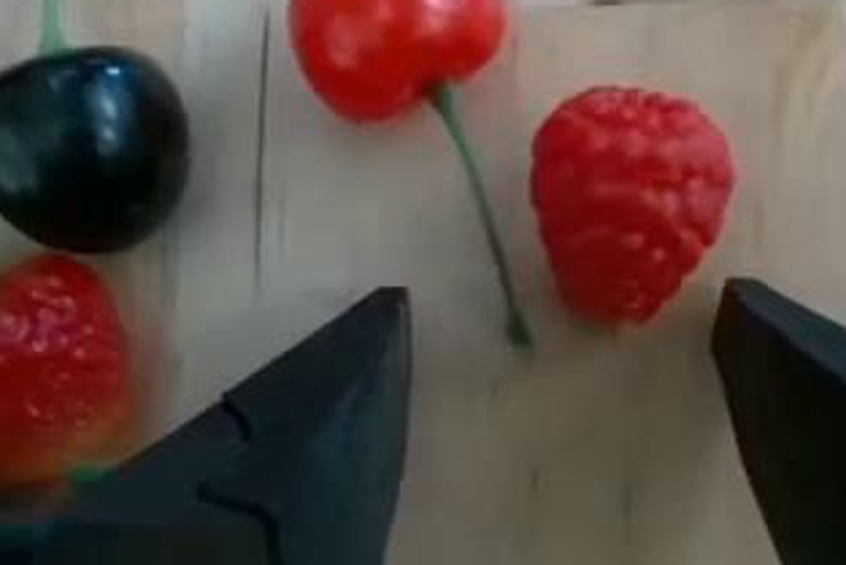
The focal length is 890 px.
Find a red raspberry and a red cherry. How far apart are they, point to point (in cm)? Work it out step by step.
Red raspberry: pixel (631, 201), depth ≈ 9.5 cm
Red cherry: pixel (395, 9), depth ≈ 10.2 cm
Offset across the image ≈ 3.4 cm
Depth offset = 10.2 - 9.5 = 0.7 cm
Distance = sqrt(offset across the image^2 + depth offset^2) = sqrt(3.4^2 + 0.7^2) = 3.5 cm
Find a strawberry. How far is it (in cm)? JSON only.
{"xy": [9, 366], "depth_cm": 9.9}
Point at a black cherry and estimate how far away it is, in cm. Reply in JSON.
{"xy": [77, 144], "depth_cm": 10.0}
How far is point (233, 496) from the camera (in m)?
0.060
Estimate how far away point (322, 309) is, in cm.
11.3
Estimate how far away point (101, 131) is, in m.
0.101
